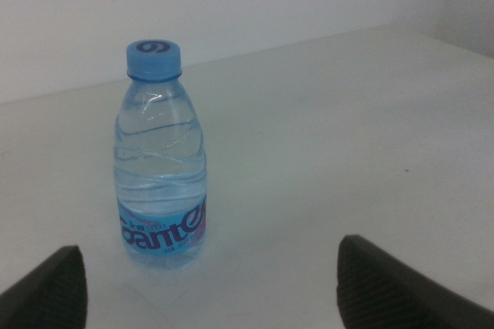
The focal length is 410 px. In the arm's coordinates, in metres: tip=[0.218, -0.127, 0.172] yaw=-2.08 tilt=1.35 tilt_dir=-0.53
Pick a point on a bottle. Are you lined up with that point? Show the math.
Bottle: pixel (162, 155)
Going straight down, the gripper lands: below the picture
Error right in the picture ≈ -0.025 m
Error up in the picture ≈ 0.135 m
Picture right, in the arm's axes = (cos(yaw), sin(yaw)) = (cos(-2.08), sin(-2.08)) = (-0.487, -0.873)
Picture up, in the arm's axes = (-sin(yaw), cos(yaw)) = (0.873, -0.487)
Move = error right × picture right + error up × picture up = -0.025 × (-0.487, -0.873) + 0.135 × (0.873, -0.487) = (0.130, -0.044) m
New position = tip + move = (0.218, -0.127) + (0.130, -0.044) = (0.348, -0.171) m
Distance to move = √(0.130² + (-0.044)²) = 0.137 m
Lined up (within 0.02 m)? 0.137 ≥ 0.02, so no
